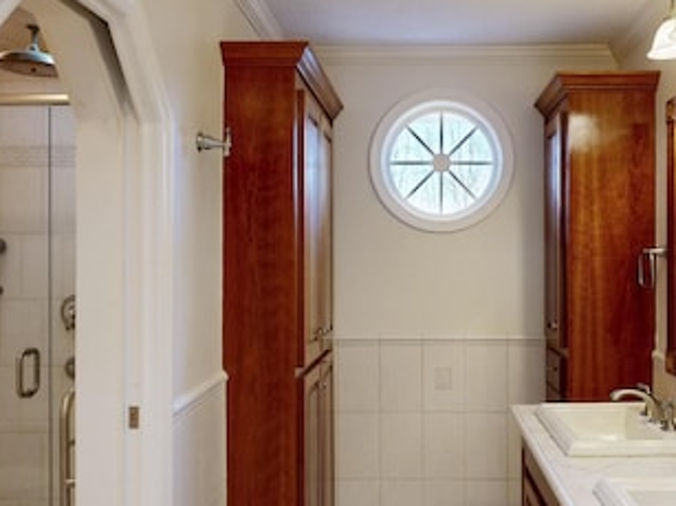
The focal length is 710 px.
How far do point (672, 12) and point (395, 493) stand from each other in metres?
2.50

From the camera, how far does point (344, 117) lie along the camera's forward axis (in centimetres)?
352

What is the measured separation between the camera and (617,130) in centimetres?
271

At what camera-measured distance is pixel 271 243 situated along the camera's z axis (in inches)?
99.0

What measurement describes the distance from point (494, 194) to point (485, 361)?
2.70 ft

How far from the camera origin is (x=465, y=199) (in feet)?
11.4

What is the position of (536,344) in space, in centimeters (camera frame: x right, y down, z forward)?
(97, 45, 334)

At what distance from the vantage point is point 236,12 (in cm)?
271

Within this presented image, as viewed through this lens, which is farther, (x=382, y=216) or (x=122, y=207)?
(x=382, y=216)

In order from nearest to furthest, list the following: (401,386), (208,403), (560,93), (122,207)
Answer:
(122,207) < (208,403) < (560,93) < (401,386)

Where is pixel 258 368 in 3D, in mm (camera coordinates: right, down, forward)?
(-256, 398, 2526)

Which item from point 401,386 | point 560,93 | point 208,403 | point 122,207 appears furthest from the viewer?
point 401,386

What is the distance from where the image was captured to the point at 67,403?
2886mm

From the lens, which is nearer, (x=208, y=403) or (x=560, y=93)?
(x=208, y=403)

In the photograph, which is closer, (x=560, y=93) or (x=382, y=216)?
(x=560, y=93)

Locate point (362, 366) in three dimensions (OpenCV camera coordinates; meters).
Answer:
(0.13, 0.55, 3.49)

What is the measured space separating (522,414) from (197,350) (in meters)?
1.16

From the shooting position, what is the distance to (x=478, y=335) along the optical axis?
3.39 m

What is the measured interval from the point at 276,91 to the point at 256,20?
0.57 meters

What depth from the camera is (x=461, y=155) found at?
348 centimetres

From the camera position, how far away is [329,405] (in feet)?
10.6

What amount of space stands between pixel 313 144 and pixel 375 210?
29.0 inches

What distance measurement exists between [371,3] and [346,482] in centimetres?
223
